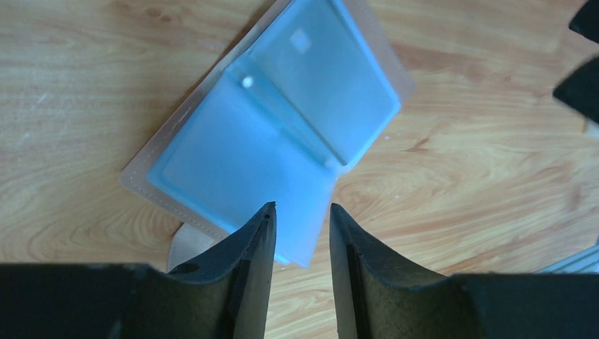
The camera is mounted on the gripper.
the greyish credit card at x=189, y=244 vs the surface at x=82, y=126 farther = the greyish credit card at x=189, y=244
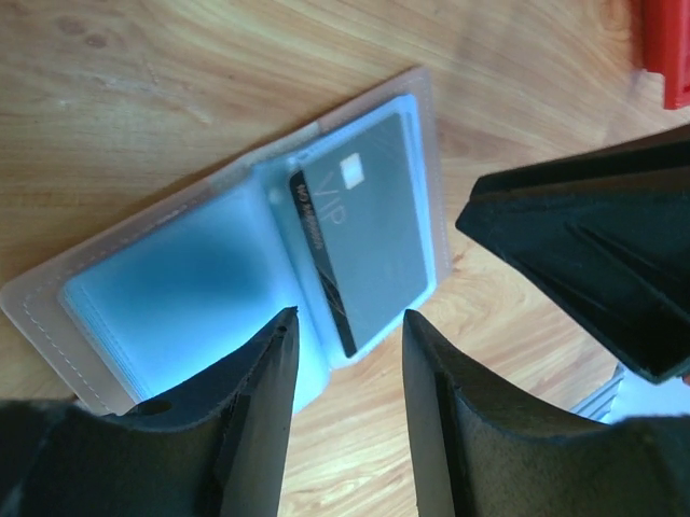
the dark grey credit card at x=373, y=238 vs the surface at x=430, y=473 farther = the dark grey credit card at x=373, y=238
